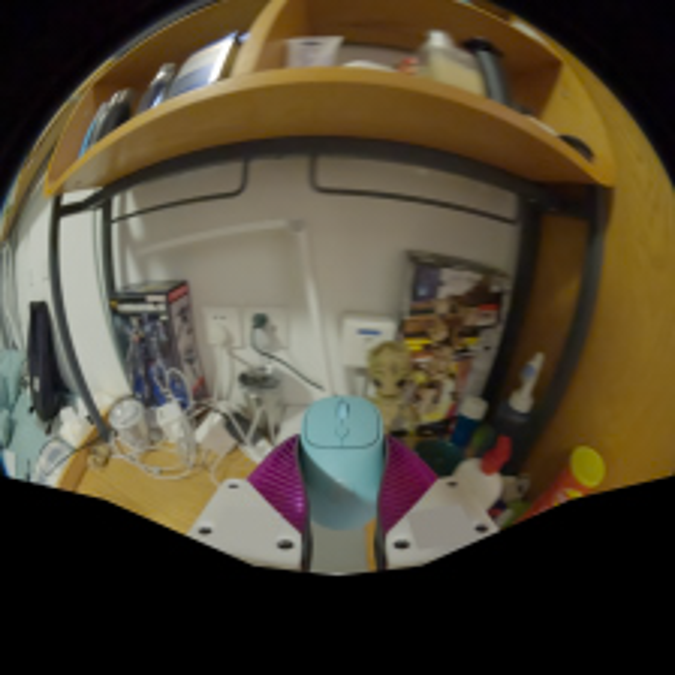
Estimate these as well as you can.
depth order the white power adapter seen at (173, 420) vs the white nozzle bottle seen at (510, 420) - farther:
The white power adapter
